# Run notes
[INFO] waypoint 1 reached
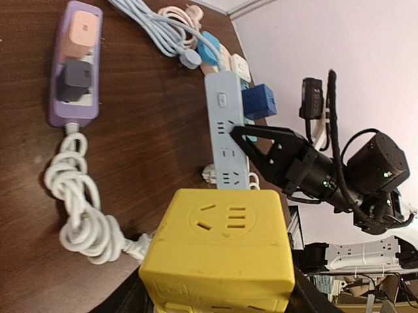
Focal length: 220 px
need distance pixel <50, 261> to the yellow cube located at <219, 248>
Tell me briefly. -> 202 mm
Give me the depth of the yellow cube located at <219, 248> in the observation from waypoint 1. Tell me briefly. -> About 79 mm from the camera.
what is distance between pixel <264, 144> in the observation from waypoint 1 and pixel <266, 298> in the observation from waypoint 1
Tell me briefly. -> I get 560 mm.
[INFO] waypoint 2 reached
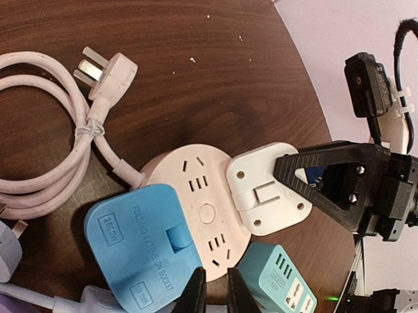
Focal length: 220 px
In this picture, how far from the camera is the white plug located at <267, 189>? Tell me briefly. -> It's 156 mm away.
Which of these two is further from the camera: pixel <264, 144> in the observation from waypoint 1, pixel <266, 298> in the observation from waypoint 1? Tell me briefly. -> It would be pixel <264, 144> in the observation from waypoint 1.
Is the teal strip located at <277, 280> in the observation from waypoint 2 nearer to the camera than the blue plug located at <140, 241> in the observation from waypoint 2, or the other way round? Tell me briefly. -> Looks like the blue plug.
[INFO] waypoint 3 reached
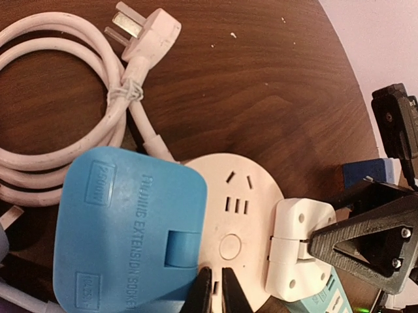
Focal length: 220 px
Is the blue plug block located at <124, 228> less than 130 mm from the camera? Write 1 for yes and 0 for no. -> 1
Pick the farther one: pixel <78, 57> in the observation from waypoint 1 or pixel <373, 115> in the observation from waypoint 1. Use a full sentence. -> The farther one is pixel <373, 115> in the observation from waypoint 1.
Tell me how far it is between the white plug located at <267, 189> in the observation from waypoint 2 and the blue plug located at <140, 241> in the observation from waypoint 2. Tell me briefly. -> Looks like 96 mm.
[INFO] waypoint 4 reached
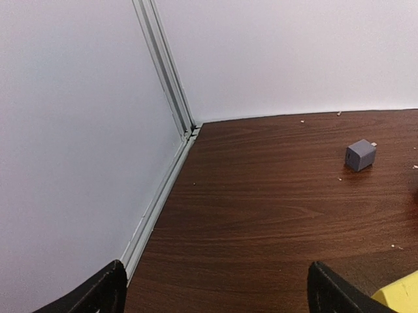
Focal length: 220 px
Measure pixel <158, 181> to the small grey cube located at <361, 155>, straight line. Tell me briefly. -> roughly 306 mm
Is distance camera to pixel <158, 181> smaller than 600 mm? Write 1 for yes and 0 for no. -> 1
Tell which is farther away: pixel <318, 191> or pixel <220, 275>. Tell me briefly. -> Pixel <318, 191> is the farther one.
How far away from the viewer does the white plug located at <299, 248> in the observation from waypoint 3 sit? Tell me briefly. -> Roughly 117 mm from the viewpoint.
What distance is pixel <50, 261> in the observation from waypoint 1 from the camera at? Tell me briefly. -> About 166 mm.
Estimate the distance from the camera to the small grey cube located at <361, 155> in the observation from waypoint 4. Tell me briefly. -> It's roughly 233 mm from the lens.
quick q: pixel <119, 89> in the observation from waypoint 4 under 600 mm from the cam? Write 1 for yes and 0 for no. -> 1
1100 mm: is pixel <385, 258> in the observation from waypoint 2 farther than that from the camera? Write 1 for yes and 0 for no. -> 0
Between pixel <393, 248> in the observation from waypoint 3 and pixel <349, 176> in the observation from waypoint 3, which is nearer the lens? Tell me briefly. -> Looks like pixel <393, 248> in the observation from waypoint 3.
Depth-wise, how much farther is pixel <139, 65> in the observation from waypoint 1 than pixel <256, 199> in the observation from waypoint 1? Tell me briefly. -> Approximately 191 mm.
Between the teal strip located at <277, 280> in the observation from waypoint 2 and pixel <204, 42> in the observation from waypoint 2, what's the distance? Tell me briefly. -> About 266 mm apart.
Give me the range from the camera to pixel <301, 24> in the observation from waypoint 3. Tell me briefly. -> Looks like 260 mm.
